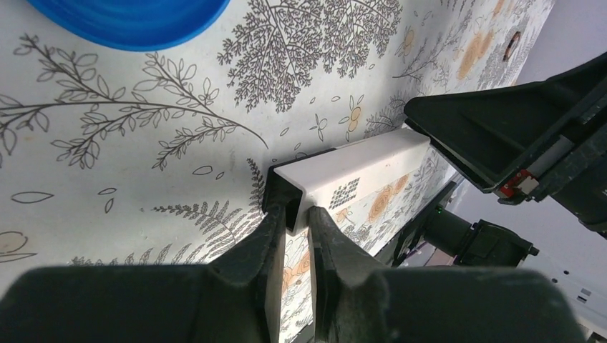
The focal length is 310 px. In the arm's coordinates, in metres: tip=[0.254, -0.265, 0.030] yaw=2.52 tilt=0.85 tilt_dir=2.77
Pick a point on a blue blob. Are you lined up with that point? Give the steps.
Blue blob: at (133, 25)
Where the gripper would land if it went straight down: (270, 193)
Error right in the image ~ -0.046 m
Error up in the image ~ 0.091 m
Image right, in the arm's axes = (cos(yaw), sin(yaw)) = (cos(2.52), sin(2.52)) = (-0.813, 0.582)
Image up, in the arm's axes = (-sin(yaw), cos(yaw)) = (-0.582, -0.813)
Move = error right * image right + error up * image up = -0.046 * (-0.813, 0.582) + 0.091 * (-0.582, -0.813) = (-0.016, -0.101) m
Goal = tip + move = (0.254, -0.265) + (-0.016, -0.101) = (0.238, -0.366) m
Length of the move = sqrt((-0.016)**2 + (-0.101)**2) = 0.102 m
Lined up (within 0.02 m)? 0.102 >= 0.02, so no
